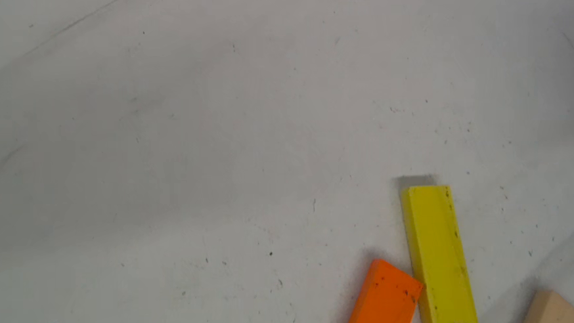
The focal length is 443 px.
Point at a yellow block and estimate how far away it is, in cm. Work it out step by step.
Location: (438, 266)
Edge pixels: (413, 271), (466, 263)
Apparent size = sqrt((466 - 413)**2 + (271 - 263)**2) = 54 px
True size ~ 3.3 cm
Distance = focal length * true size / apparent size = 443 * 3.3 / 54 = 27.1 cm
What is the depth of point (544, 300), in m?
0.27
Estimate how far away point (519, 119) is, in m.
0.32
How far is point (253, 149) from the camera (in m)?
0.29
